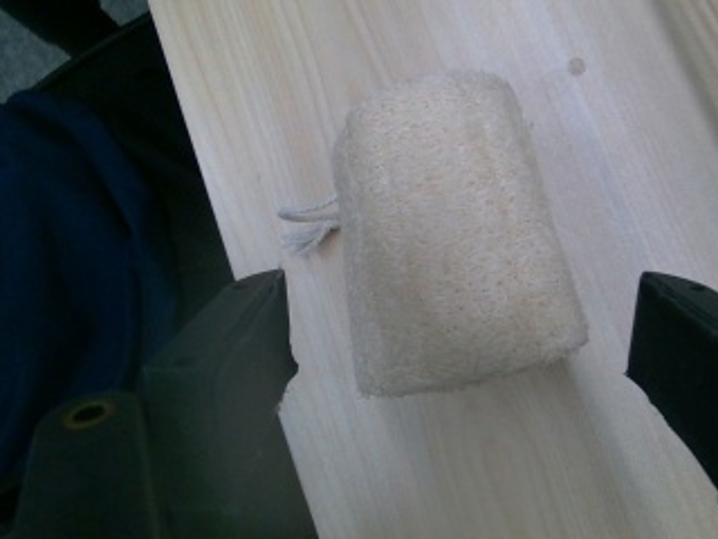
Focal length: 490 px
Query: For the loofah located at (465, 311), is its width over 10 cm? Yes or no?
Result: No.
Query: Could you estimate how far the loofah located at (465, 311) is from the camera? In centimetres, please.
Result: 11.5
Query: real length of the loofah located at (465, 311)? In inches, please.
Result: 3.1
